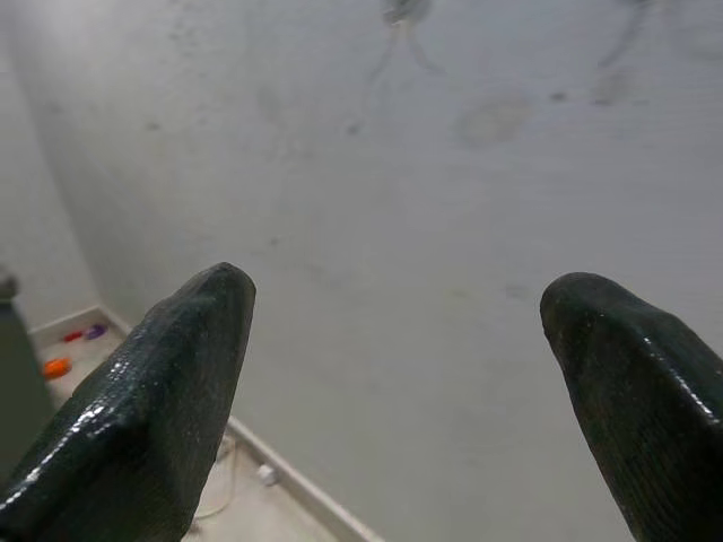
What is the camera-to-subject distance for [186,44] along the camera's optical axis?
700 mm

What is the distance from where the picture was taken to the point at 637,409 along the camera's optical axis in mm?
69

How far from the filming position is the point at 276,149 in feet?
2.026

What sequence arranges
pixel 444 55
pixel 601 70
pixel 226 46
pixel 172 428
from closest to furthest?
pixel 172 428 → pixel 601 70 → pixel 444 55 → pixel 226 46

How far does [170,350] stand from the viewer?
67mm

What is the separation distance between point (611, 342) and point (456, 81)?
380 millimetres

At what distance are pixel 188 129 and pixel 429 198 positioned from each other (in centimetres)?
50.7

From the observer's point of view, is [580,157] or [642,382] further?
[580,157]

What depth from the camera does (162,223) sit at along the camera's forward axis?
0.957m

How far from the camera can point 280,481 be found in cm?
97.3

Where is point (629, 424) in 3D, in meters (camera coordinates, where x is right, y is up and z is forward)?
(0.042, -0.025, 0.071)

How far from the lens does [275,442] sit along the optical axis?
94.1 centimetres

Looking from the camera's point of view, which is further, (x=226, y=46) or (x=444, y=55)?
(x=226, y=46)

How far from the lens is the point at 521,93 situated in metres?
0.373

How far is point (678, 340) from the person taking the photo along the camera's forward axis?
68 millimetres

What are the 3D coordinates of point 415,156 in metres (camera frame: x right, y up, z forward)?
(0.058, 0.112, 0.463)

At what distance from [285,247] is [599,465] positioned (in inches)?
24.40

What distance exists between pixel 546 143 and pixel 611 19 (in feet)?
0.308

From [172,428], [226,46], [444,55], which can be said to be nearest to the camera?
[172,428]

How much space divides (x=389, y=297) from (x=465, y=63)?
0.899 ft

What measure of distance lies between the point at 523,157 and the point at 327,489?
2.374 feet

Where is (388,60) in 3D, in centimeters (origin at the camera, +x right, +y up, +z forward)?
(2.9, 20.3, 44.9)
